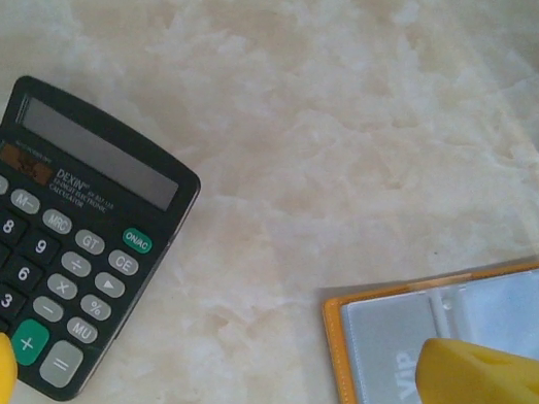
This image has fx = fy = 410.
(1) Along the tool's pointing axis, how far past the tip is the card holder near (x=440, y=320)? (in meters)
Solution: 0.119 meters
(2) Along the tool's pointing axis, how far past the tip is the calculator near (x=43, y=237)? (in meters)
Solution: 0.121 meters
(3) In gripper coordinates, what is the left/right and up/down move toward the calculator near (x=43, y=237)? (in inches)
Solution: left by 3.7 inches / down by 1.5 inches
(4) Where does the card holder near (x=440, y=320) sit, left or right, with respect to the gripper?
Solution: right
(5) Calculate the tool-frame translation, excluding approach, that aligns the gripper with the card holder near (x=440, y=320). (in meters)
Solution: right by 0.135 meters / down by 0.093 meters
